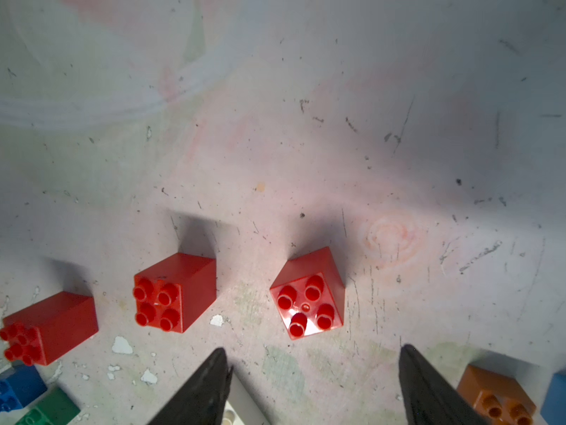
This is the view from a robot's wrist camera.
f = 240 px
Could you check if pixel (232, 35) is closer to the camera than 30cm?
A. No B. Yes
B. Yes

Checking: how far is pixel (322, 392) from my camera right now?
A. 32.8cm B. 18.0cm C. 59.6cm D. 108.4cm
B. 18.0cm

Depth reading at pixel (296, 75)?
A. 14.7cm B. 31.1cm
A. 14.7cm

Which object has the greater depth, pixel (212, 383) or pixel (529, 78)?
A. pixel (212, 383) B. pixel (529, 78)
B. pixel (529, 78)

